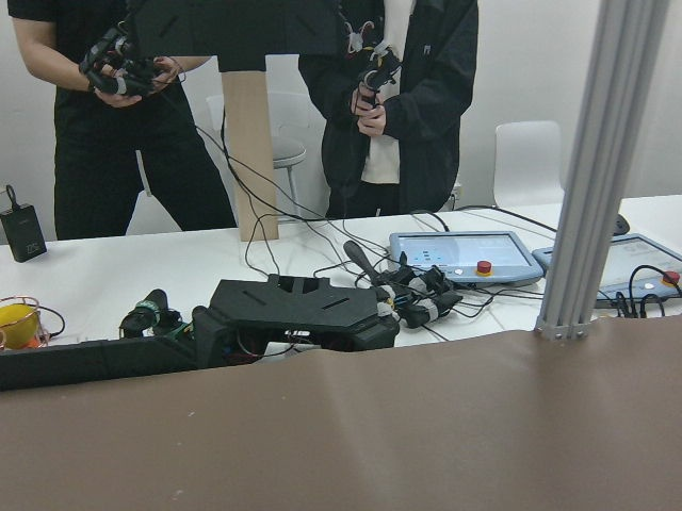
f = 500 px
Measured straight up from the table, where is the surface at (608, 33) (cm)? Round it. About 38 centimeters.
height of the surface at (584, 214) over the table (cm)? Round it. About 18 centimeters.
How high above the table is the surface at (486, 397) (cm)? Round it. About 0 centimeters.
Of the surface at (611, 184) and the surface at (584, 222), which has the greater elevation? The surface at (611, 184).
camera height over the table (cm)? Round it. About 43 centimeters.
